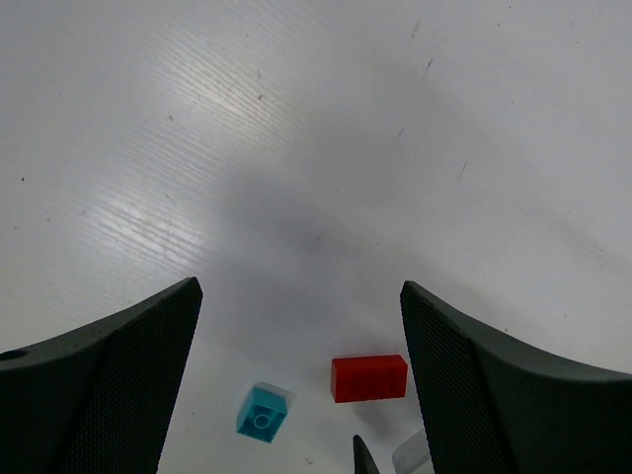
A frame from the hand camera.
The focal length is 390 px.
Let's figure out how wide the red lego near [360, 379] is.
Around 3.5 cm, I'd say.
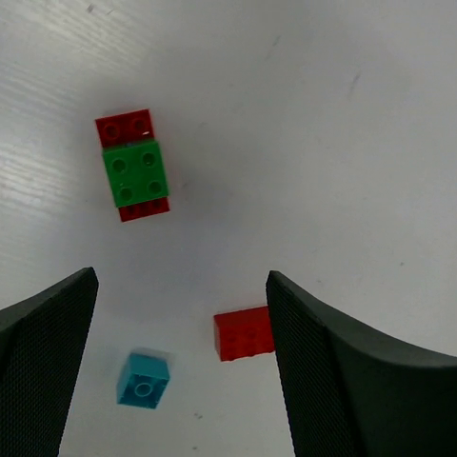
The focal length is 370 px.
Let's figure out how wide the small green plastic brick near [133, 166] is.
Around 3.0 cm, I'd say.
